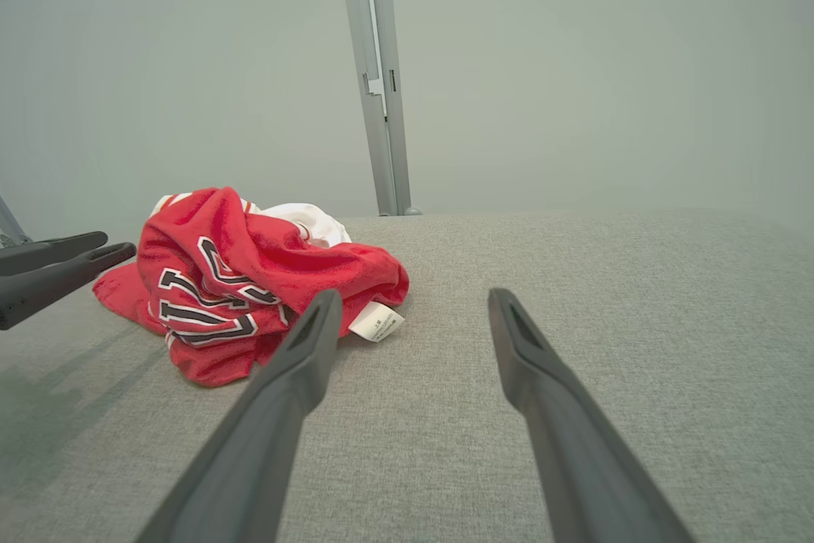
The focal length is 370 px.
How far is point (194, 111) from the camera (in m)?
0.720
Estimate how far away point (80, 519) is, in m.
0.183
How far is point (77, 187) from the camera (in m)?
0.846
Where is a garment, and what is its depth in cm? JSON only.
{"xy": [228, 274], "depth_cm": 23.3}
